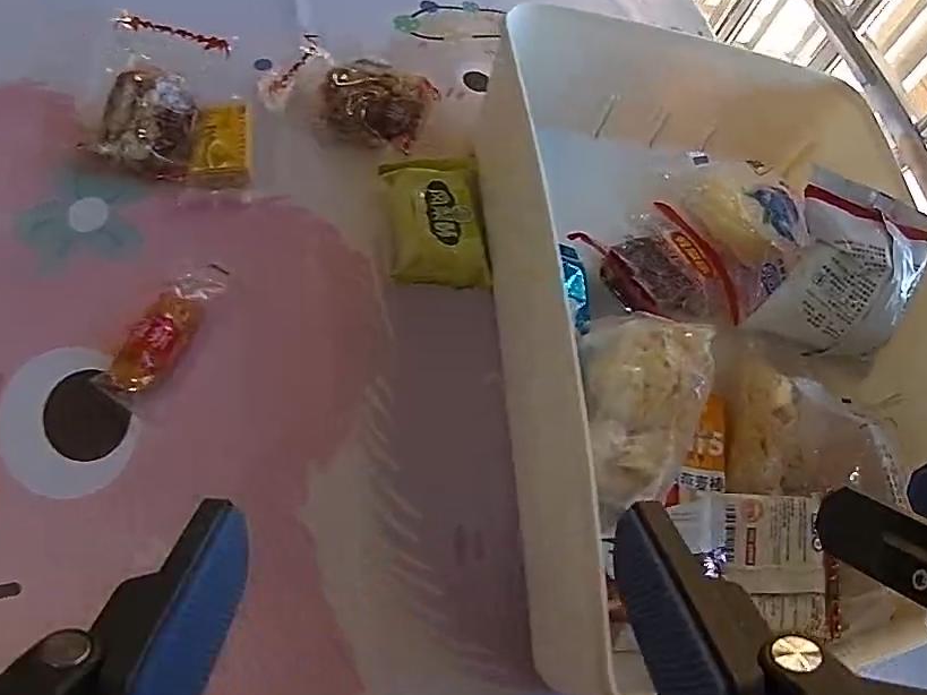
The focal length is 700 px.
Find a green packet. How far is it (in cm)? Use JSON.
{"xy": [436, 226], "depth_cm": 32.8}
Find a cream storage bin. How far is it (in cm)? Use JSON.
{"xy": [593, 103], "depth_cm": 37.1}
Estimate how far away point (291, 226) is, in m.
0.332
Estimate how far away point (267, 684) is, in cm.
24.5
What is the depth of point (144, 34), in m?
0.370
